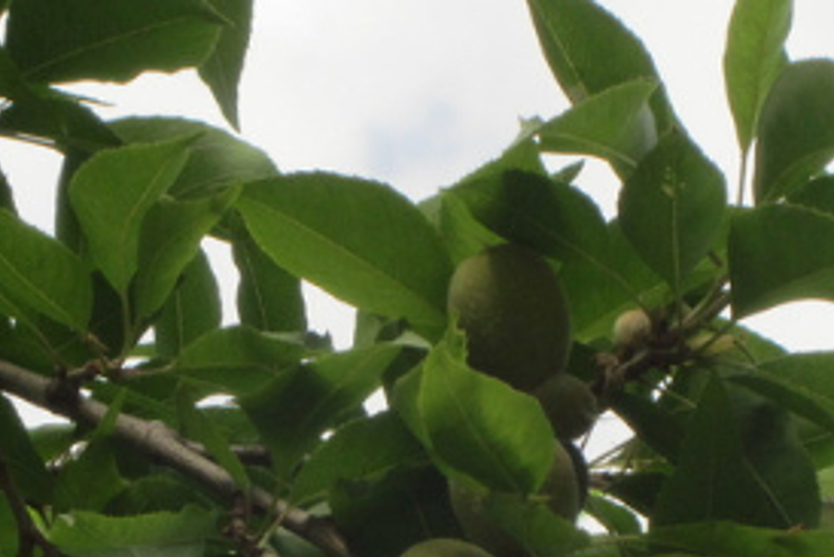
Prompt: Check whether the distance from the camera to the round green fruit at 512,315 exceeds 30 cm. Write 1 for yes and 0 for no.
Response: 1

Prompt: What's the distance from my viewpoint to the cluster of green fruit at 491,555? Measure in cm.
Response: 64.8

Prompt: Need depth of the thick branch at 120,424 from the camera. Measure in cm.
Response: 70.4

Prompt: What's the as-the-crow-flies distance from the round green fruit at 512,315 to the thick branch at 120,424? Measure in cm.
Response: 10.9

